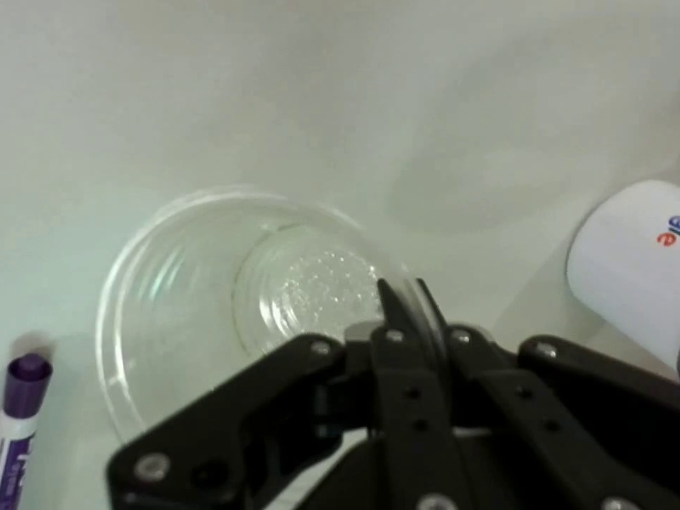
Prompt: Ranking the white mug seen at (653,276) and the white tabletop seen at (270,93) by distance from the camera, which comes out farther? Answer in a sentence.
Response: The white mug is more distant.

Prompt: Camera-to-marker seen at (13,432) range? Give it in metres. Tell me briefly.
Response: Close to 0.228 meters.

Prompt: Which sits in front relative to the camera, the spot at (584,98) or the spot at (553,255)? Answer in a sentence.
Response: The spot at (584,98) is nearer.

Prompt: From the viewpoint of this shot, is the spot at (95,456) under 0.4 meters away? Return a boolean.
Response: true

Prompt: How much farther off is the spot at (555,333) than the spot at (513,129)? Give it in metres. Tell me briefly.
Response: Something like 0.104 meters.

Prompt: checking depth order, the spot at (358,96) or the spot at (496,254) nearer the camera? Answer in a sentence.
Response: The closer one is the spot at (358,96).

